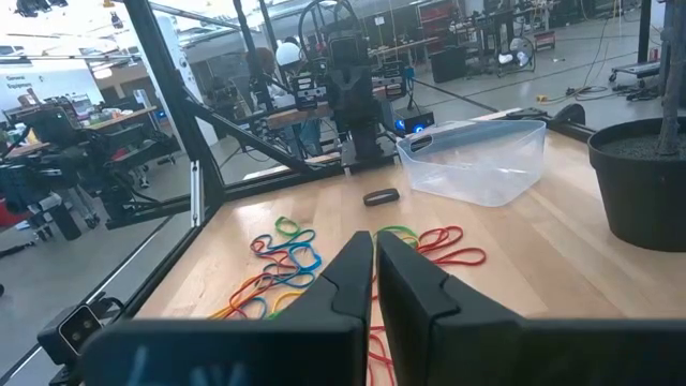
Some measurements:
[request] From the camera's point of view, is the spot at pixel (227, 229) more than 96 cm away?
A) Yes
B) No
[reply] B
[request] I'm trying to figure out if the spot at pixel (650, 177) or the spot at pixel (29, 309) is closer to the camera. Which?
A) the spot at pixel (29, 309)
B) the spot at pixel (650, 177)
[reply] B
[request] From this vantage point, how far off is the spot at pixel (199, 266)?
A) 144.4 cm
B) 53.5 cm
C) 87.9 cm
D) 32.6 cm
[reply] B
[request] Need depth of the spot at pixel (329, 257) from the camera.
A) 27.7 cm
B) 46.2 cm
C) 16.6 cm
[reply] B
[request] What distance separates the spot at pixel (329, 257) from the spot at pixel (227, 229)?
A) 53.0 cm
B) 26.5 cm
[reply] B
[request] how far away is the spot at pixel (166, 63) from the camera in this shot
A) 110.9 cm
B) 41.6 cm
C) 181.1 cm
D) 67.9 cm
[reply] D
